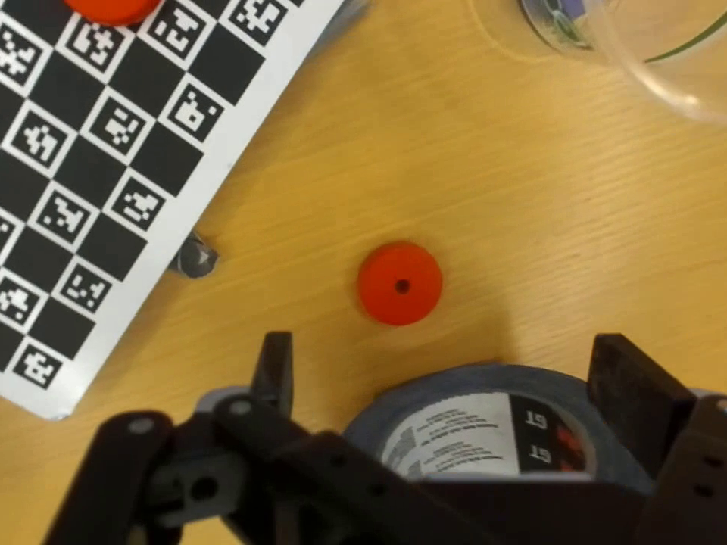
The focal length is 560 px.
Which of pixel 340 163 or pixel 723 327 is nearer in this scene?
pixel 340 163

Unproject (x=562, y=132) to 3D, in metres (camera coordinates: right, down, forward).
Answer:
(0.084, -0.059, 0.240)

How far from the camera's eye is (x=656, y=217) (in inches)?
10.25

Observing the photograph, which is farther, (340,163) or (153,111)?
(340,163)

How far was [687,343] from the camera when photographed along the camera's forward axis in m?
0.286

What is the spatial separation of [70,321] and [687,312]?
11.07 inches

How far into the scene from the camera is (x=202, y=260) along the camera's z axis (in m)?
0.226

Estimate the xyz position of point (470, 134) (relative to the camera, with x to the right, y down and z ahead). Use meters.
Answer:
(0.044, -0.058, 0.234)

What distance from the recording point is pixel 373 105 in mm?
224

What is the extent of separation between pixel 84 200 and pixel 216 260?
0.177 feet

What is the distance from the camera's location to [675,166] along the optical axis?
0.254 meters

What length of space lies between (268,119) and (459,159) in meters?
0.081

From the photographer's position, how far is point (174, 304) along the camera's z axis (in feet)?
0.780

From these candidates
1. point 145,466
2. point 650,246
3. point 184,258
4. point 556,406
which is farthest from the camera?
point 650,246

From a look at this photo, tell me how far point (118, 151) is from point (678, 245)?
9.75 inches

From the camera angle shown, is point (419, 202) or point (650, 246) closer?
point (419, 202)

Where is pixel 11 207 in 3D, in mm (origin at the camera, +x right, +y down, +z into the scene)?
(-129, -24, 198)

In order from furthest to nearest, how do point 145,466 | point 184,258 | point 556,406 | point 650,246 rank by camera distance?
1. point 650,246
2. point 556,406
3. point 184,258
4. point 145,466

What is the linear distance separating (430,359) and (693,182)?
143 millimetres

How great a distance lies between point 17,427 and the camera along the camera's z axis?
24.4 centimetres

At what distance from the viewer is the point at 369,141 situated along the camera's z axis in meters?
0.229

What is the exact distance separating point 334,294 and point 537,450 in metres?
0.111

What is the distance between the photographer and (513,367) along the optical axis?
25.9 centimetres
